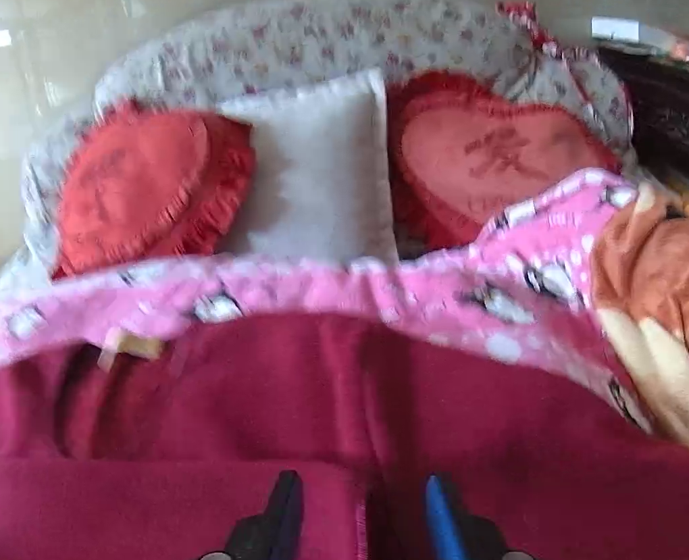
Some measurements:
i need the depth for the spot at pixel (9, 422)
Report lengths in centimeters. 19.1 centimeters
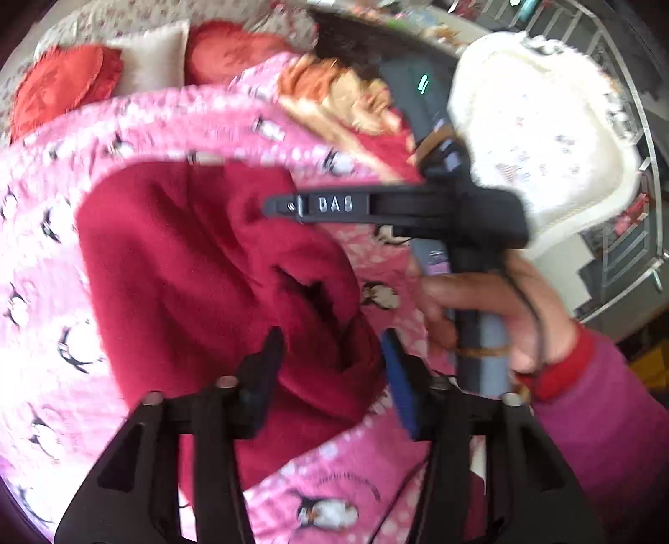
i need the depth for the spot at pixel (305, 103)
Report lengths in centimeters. 40.3 centimeters
